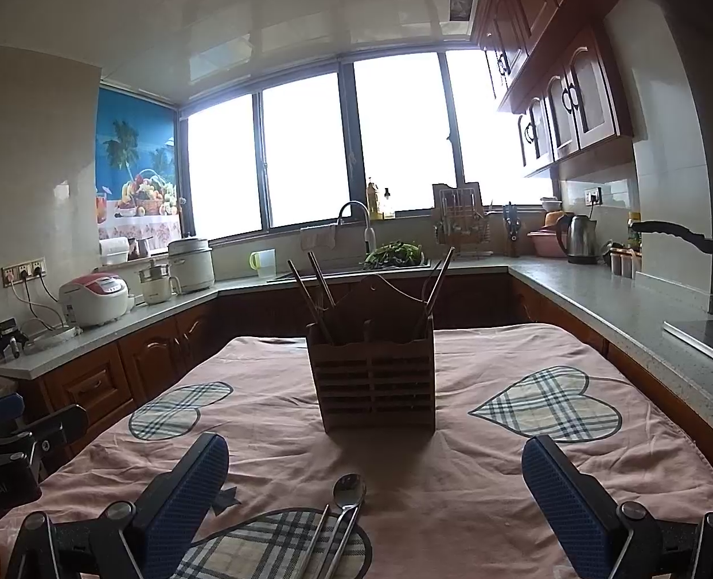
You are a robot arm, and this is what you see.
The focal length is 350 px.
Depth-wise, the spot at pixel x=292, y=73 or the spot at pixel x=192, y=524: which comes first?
spot at pixel x=192, y=524
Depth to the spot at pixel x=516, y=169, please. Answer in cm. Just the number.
200
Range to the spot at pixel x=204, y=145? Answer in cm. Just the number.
248
